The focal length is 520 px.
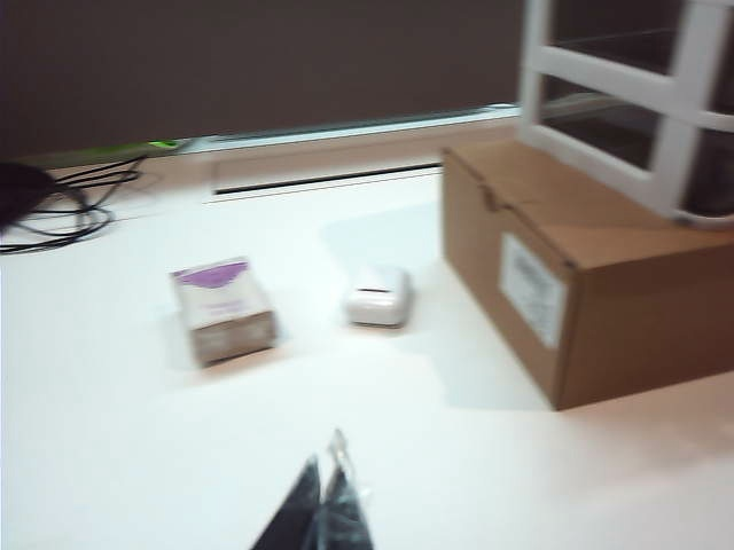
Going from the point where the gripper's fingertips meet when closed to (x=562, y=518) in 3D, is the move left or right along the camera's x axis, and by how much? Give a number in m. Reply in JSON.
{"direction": "right", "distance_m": 0.090}

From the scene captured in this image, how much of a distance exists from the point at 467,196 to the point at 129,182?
1.317 ft

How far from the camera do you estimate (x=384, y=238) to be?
0.439m

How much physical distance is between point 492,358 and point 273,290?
166 millimetres

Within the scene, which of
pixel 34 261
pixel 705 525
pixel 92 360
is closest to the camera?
pixel 705 525

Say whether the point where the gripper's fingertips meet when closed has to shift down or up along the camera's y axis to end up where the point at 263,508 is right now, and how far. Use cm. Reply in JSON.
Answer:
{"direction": "down", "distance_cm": 6.8}

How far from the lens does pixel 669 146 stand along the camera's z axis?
253 mm

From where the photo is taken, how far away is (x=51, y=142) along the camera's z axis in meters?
0.607

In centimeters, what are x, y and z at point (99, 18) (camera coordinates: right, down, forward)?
(-29.2, -27.2, 55.0)

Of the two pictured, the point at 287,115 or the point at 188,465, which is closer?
the point at 188,465

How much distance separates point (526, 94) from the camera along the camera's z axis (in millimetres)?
345

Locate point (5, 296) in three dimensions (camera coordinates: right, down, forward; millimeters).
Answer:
(-280, 15, 394)

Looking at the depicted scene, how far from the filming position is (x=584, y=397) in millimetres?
275

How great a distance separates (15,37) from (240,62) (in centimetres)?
23.1

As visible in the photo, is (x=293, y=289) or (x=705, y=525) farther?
(x=293, y=289)

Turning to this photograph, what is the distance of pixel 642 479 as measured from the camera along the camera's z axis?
0.791 ft

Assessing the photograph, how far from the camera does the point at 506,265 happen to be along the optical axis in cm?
29.8

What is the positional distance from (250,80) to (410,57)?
19.2 centimetres

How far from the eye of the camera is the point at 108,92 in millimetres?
589

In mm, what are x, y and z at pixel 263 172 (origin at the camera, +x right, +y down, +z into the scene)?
(-125, -114, 572)

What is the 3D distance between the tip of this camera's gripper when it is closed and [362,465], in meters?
0.168

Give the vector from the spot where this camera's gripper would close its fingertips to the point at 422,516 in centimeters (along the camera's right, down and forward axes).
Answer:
(3.0, 6.8, 13.6)

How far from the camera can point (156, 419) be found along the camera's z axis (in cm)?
28.5

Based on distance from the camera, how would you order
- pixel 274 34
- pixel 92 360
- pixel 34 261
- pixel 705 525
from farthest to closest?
1. pixel 274 34
2. pixel 34 261
3. pixel 92 360
4. pixel 705 525

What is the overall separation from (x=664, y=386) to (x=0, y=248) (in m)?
0.522

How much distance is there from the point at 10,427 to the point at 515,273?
0.289m

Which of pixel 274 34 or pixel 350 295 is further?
pixel 274 34
